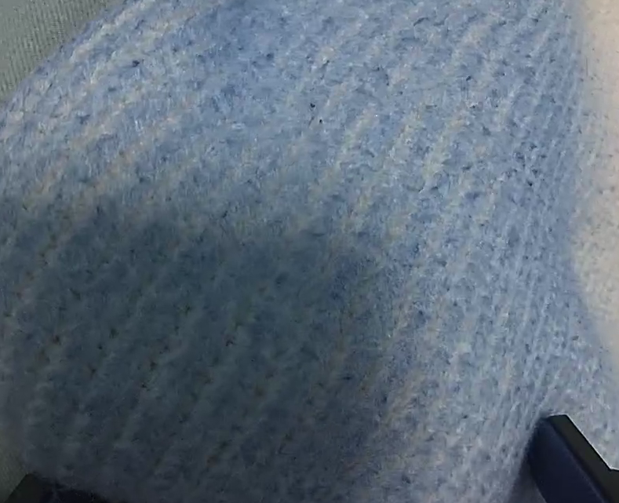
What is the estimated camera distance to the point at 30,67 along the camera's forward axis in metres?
0.10

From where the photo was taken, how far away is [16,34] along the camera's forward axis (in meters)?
0.10

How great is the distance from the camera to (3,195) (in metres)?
0.07

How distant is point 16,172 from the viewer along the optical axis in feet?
0.22
